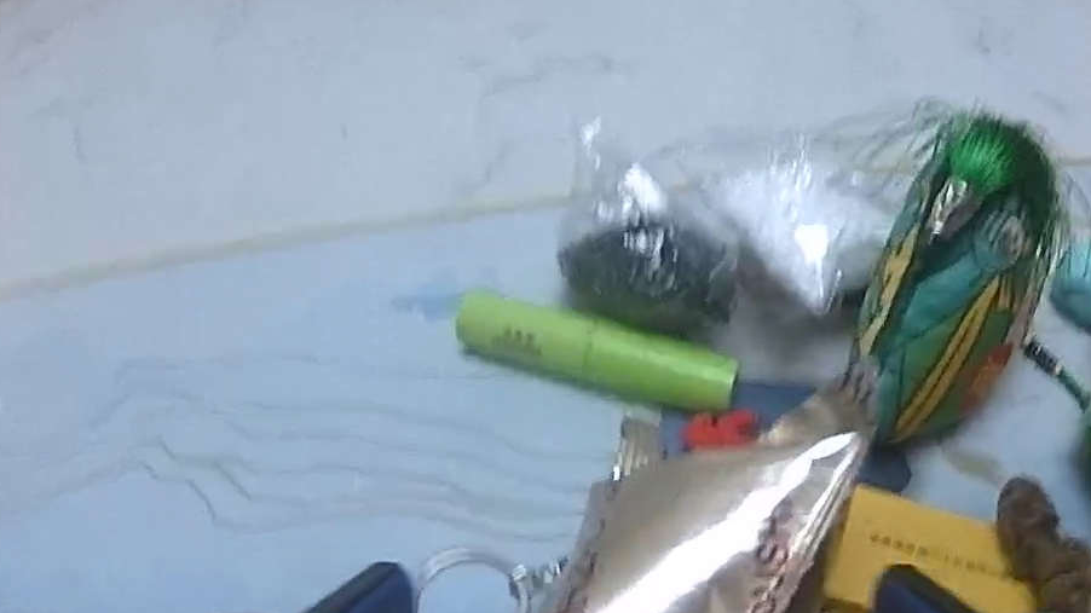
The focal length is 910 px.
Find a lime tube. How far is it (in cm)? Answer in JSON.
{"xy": [596, 353], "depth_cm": 24.6}
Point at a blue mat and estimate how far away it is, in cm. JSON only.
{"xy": [63, 415], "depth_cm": 23.9}
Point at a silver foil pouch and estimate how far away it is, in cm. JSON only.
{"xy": [694, 608], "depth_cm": 14.7}
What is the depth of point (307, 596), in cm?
20.8
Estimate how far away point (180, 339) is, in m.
0.262
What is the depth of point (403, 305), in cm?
27.4
